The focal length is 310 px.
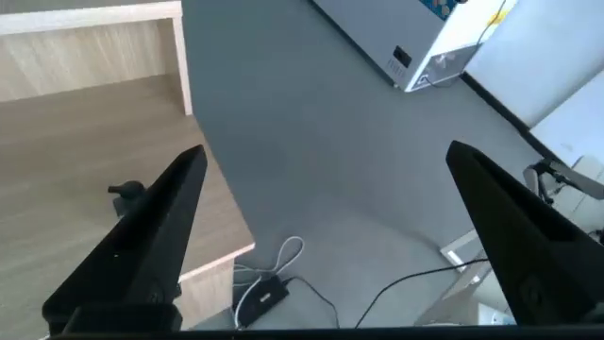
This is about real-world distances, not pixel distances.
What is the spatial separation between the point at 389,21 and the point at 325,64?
0.459 meters

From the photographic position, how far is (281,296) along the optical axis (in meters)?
1.155

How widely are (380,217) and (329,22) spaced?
4.796ft

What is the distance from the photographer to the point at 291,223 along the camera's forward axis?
4.494 ft

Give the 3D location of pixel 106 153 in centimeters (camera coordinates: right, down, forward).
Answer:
(-35.7, -2.9, 56.7)

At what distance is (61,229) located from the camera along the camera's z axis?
49.1 centimetres

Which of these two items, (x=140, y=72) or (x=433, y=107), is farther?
(x=433, y=107)

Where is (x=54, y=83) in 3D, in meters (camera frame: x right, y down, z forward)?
(-0.466, -0.164, 0.581)

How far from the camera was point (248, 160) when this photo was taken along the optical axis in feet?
4.850

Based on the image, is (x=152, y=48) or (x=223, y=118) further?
(x=223, y=118)

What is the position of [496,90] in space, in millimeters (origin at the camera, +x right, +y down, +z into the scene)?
(1508, -595, 2274)

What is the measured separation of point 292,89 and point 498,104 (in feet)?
5.238

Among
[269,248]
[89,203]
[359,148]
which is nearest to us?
[89,203]

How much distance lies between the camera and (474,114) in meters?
2.088

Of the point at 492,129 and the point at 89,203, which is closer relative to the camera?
the point at 89,203

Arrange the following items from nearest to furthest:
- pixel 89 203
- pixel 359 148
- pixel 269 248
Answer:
pixel 89 203 < pixel 269 248 < pixel 359 148

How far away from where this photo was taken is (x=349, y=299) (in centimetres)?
126.7

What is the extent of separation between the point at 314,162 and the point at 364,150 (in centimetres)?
31.6

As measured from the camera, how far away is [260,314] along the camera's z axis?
3.636 ft

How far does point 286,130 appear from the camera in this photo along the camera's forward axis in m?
1.618

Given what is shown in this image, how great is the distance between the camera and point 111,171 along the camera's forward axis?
1.814 feet

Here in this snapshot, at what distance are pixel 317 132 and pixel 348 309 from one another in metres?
0.885

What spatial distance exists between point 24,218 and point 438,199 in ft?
5.498
